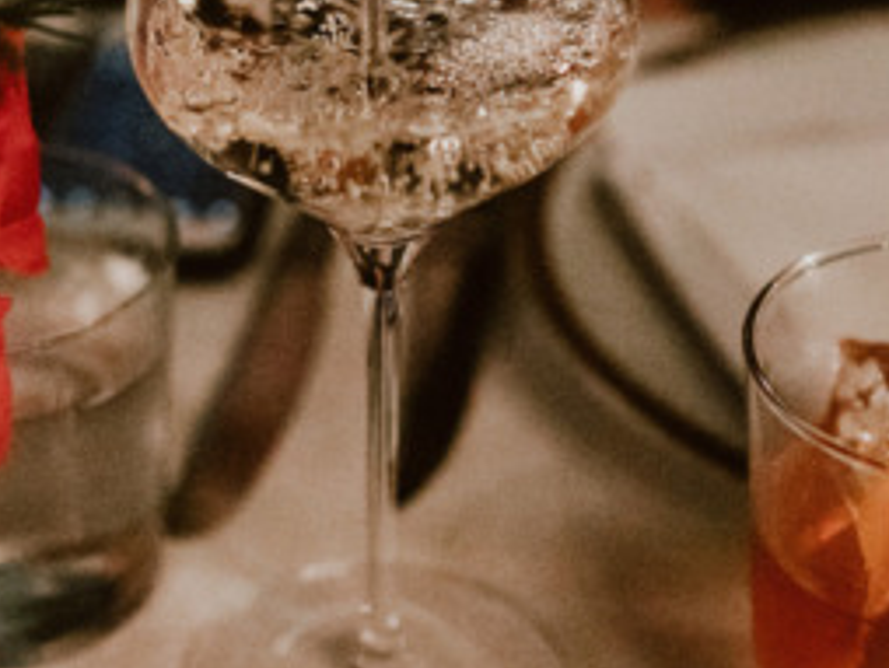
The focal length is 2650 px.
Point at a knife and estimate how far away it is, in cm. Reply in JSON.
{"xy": [257, 382], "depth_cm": 56.5}
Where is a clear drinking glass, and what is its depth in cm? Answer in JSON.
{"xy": [379, 68], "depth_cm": 46.1}
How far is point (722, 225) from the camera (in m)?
0.585
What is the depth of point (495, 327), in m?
0.585
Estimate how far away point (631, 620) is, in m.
0.512
